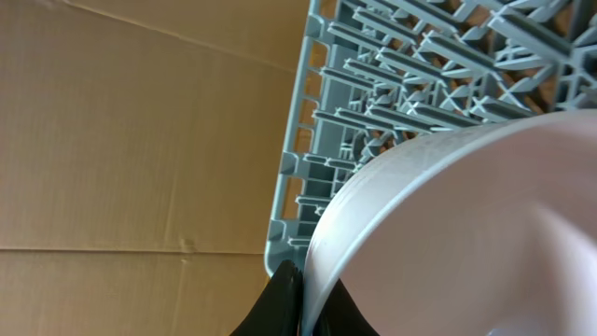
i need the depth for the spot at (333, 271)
0.07 m.

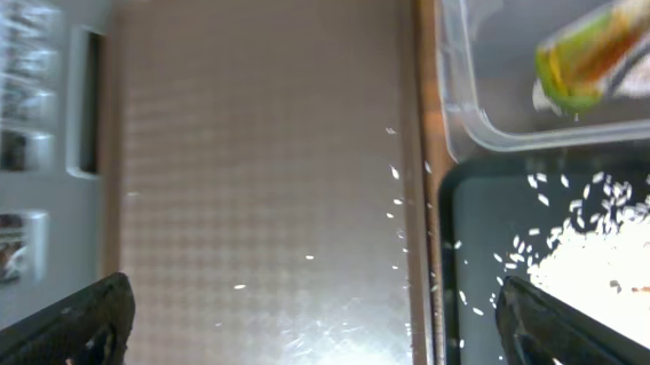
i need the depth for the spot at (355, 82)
0.29 m.

